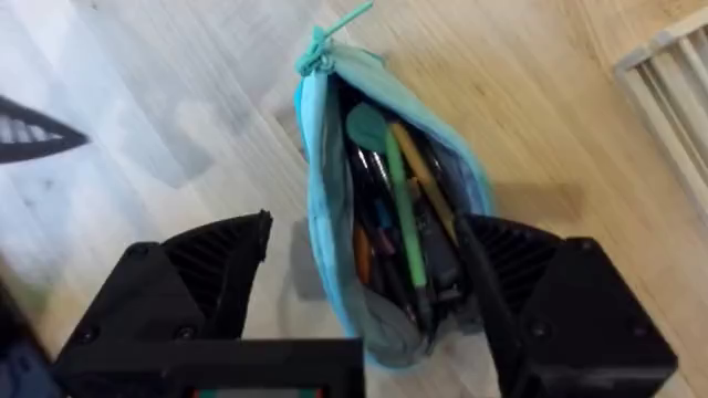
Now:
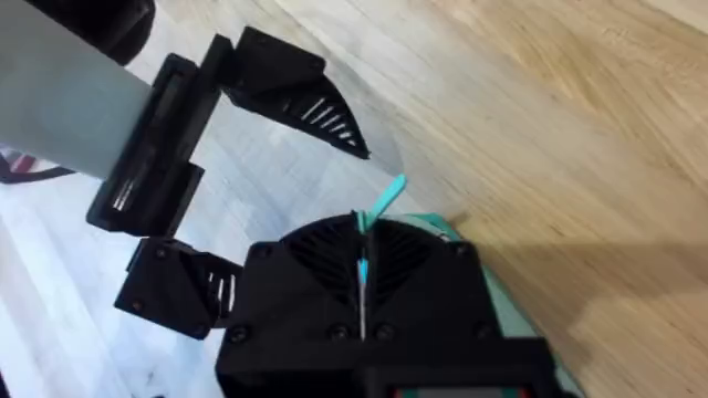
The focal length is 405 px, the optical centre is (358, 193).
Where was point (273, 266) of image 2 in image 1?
on the gripper
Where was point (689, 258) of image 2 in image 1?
[578, 127]
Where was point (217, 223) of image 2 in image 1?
[137, 33]
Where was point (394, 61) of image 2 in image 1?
out of view
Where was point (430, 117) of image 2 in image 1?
out of view
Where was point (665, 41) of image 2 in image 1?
out of view
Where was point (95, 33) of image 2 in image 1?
out of view
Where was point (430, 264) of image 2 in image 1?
on the gripper
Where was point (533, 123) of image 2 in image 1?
out of view
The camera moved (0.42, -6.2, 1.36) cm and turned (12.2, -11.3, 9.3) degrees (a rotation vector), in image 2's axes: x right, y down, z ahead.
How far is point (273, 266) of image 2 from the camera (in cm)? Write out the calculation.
Same point in image 1: it moves with the camera, so can't triangulate
Depth by eye ≈ 13.9 cm
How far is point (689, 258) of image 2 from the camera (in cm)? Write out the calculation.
Same point in image 1: (578, 127)
Lens distortion: small
Corrected for the turn = (578, 127) rotated by (-12.2, 11.3, -9.3) degrees = (680, 165)
Disparity in y = 165 - 258 = -93 px
Pixels from centre = 165 - 193 = -28 px
Depth = (focal length · move down - pixels from centre · move ahead) / disparity = (405 · (-6.2) - (-28) · 1.36) / (-93) = (-2511 - (-38.08)) / (-93) = -2472.92 / (-93) = 26.6 cm
